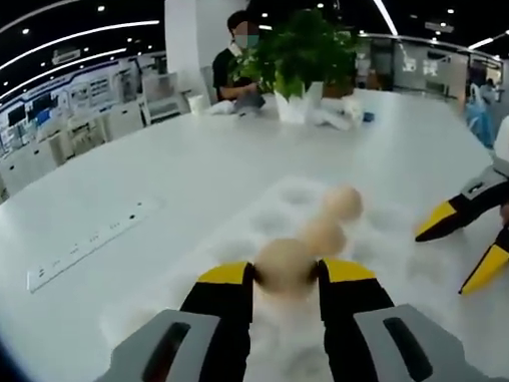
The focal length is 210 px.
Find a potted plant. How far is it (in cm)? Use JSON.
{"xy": [307, 51], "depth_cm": 44.1}
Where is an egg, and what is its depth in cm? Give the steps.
Position in the image: (343, 205)
Endpoints: (342, 185), (342, 221)
Span in the image = 221 - 185 = 36 px
Real span ~ 3.6 cm
Depth = focal length * real span / span in the image = 210 * 3.6 / 36 = 21.0 cm
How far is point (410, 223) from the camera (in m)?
0.185
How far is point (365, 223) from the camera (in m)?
0.192
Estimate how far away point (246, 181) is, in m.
0.332
